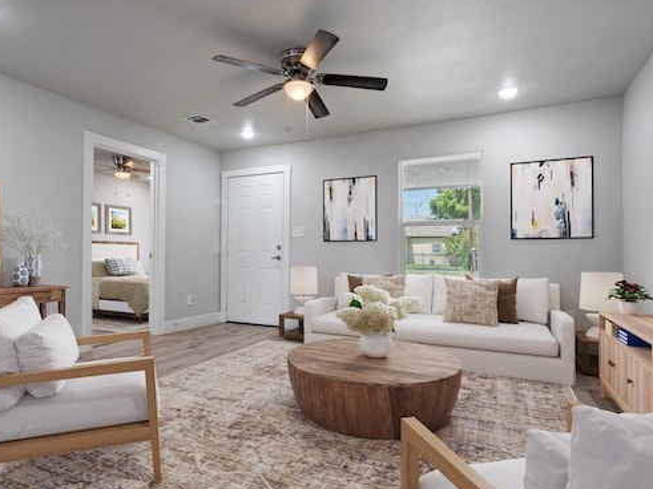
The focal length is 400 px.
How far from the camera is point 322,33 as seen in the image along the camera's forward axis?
95.6 inches

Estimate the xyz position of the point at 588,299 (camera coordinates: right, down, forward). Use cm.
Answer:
(224, 48, 355)

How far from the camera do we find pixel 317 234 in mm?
5371

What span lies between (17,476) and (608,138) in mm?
5266

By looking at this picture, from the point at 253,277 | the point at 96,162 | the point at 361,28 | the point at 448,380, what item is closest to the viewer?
the point at 448,380

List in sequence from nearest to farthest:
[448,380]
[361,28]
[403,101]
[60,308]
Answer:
[448,380] < [361,28] < [60,308] < [403,101]

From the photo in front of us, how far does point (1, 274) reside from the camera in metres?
3.32

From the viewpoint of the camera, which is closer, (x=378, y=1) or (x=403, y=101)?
(x=378, y=1)

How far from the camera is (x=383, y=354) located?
256 cm

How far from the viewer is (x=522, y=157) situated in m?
4.41

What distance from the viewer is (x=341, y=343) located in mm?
2982

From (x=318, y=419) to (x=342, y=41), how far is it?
2.61 m

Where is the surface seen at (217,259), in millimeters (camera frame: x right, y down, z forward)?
(-1656, 238, 5926)

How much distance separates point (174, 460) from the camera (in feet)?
6.22

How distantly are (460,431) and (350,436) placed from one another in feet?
2.12

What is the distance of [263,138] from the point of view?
542 cm

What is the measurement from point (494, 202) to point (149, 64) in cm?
368

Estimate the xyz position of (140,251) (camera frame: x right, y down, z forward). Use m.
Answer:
(-3.90, 0.16, 8.12)

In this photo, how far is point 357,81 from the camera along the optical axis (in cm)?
294

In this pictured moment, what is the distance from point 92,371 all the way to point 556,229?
4320mm

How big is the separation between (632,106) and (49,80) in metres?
5.22

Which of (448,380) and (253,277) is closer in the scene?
(448,380)

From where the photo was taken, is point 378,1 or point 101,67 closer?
point 378,1
